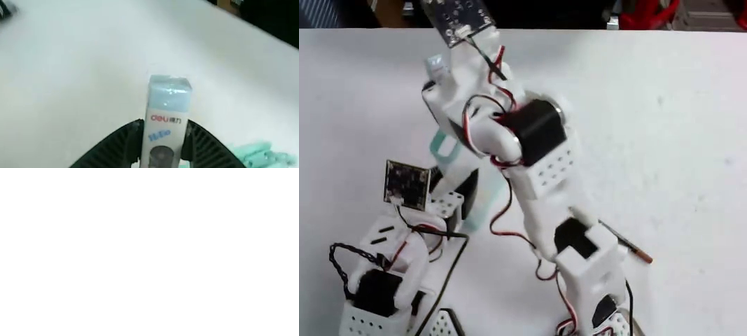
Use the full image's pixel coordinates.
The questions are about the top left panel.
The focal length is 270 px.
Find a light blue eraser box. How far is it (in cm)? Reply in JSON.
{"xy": [164, 138], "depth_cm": 12.4}
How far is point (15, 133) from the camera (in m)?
0.405
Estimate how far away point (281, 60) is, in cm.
47.6
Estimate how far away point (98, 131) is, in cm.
40.6
